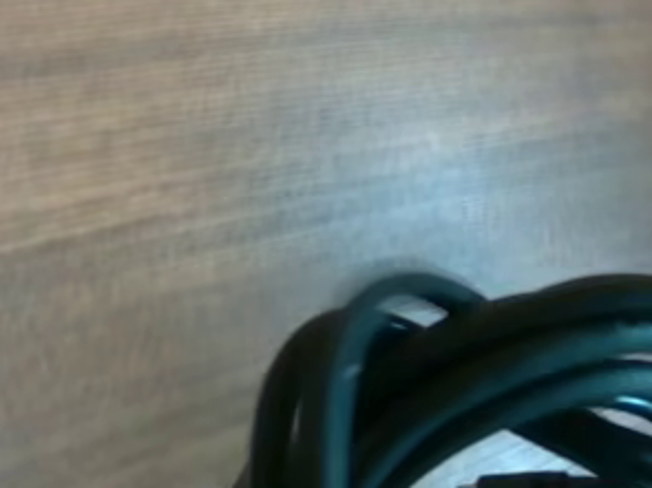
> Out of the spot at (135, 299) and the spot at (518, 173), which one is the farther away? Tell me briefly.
The spot at (518, 173) lies farther out.
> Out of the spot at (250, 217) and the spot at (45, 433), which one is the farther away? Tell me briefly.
The spot at (250, 217) lies farther out.
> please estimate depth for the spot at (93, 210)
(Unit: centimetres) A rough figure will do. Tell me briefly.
I'd say 23 centimeters.
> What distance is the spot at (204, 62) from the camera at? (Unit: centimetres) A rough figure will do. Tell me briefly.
25 centimeters or so.
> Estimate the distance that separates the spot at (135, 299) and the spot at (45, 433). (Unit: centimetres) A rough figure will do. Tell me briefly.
That's roughly 5 centimeters.
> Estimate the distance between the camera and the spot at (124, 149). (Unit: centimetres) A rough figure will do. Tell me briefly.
24 centimeters, roughly.
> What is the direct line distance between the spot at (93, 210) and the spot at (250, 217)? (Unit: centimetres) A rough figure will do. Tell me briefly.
Best guess: 6 centimeters.
